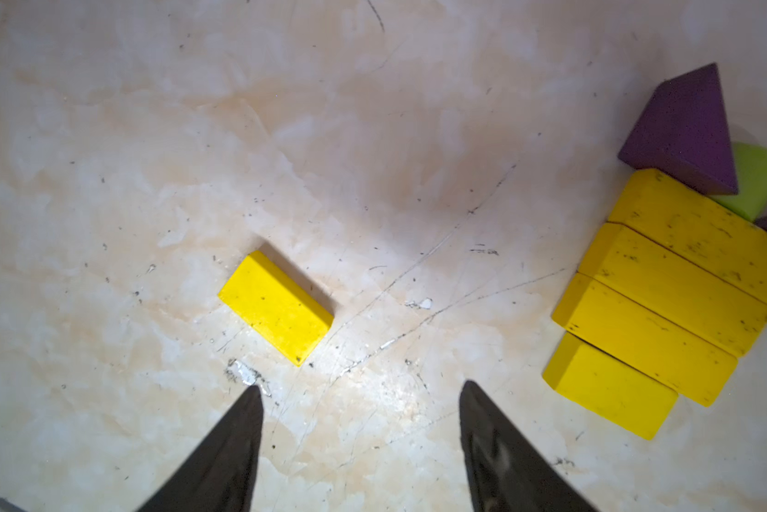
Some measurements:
Checking: how far is the small yellow block seen at (616,324) from my camera right now? Answer in a sentence.
Answer: The small yellow block seen at (616,324) sits about 17.1 cm away.
Checking: how far is the smaller yellow block seen at (589,376) from my camera right now? Answer in a sentence.
Answer: The smaller yellow block seen at (589,376) sits about 17.4 cm away.
How far should you strafe to line up with the smaller yellow block seen at (589,376)? Tell me briefly.
Answer: Approximately 13.1 cm to the right.
how far is the small yellow block seen at (616,324) off the gripper centerline, left or right? Tell me briefly.
Answer: From here, 14.4 cm to the right.
